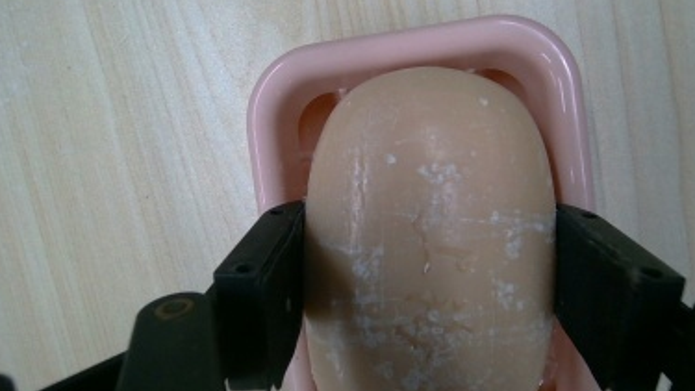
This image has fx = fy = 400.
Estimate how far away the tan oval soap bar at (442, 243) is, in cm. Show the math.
True size ~ 5.0 cm
Edges: (306, 243), (553, 243)
Apparent size = 553 - 306 = 247 px
Distance from the camera = focal length * true size / apparent size = 400 * 5.0 / 247 = 8.1 cm
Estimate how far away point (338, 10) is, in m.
0.131
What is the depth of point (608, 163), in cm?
12.9
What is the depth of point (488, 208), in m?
0.074
